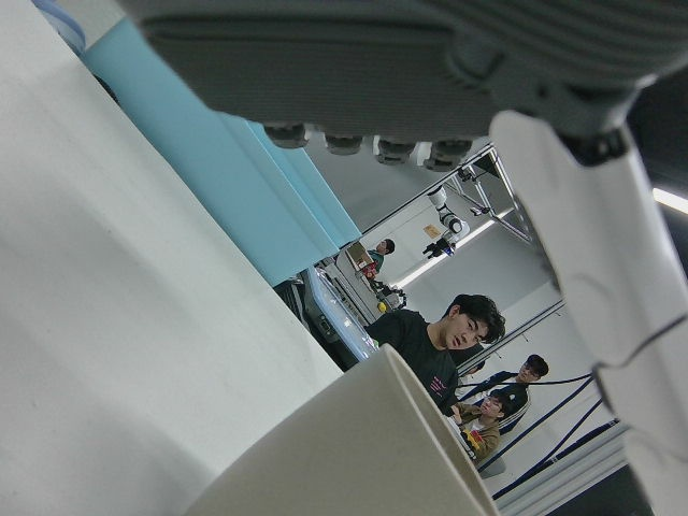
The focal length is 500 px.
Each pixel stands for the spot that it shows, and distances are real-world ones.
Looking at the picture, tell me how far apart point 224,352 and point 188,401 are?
0.259ft

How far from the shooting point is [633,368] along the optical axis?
0.259ft

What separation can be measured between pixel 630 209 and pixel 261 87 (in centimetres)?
6.2

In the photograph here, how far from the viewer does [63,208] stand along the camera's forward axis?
0.26m

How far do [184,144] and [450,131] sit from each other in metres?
0.45

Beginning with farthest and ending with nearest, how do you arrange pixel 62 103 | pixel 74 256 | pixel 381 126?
pixel 62 103 → pixel 74 256 → pixel 381 126

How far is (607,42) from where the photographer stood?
0.06 meters

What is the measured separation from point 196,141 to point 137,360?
1.018 ft

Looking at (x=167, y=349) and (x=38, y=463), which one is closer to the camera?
(x=38, y=463)

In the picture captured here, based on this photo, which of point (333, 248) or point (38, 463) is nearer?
point (38, 463)

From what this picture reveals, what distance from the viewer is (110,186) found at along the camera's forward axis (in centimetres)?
33.0

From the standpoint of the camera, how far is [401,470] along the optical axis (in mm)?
137

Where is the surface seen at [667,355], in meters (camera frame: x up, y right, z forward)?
(-0.015, 0.049, 0.076)

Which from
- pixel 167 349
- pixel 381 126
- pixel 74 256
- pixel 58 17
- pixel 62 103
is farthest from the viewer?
pixel 58 17

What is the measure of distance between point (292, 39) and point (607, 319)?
0.217 feet

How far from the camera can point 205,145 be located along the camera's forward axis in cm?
49.8

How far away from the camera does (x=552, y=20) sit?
6.0cm

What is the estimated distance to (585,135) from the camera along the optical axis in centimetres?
7.1

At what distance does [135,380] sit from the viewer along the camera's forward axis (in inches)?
8.90

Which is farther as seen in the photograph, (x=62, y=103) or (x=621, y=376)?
(x=62, y=103)

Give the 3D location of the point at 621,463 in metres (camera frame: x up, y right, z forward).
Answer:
(-0.332, 0.441, 0.791)

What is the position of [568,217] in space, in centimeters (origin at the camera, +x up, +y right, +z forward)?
(0.6, 3.4, 7.6)
